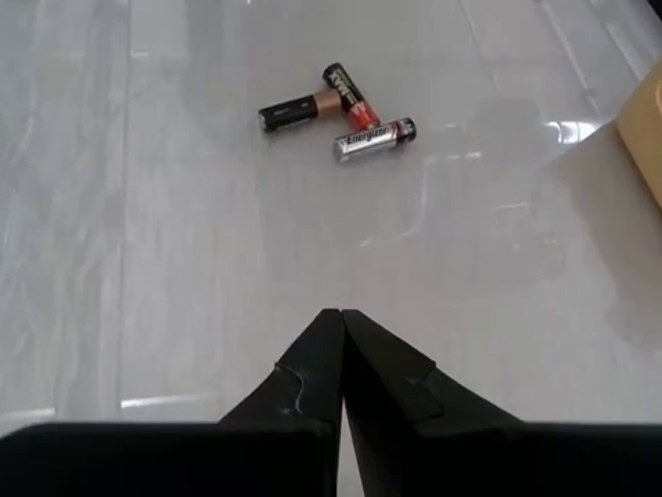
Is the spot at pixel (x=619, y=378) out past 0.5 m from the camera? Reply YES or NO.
NO

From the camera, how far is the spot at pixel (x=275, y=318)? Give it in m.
0.213

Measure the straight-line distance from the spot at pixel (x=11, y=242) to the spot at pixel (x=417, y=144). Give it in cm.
22.7

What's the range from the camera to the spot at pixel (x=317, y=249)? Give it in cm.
23.3

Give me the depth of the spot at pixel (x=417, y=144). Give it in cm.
27.4

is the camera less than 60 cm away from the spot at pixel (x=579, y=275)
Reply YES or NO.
YES

